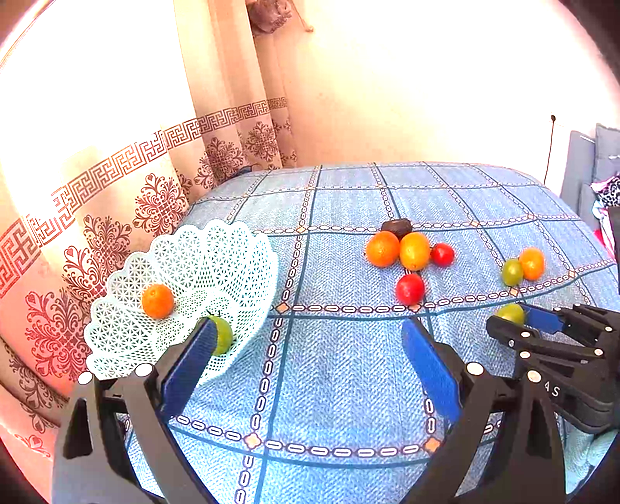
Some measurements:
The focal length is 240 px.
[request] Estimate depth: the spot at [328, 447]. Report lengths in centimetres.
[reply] 12.2 cm
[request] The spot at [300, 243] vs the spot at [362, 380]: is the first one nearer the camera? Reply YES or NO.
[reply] NO
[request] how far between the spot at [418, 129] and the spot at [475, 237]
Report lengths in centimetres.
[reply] 90.8 cm
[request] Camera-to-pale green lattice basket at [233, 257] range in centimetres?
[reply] 25.6 cm
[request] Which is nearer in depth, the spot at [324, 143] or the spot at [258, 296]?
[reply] the spot at [258, 296]
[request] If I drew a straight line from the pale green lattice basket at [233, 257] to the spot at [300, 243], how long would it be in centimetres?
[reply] 8.6 cm
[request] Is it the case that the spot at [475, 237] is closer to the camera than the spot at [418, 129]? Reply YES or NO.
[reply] YES
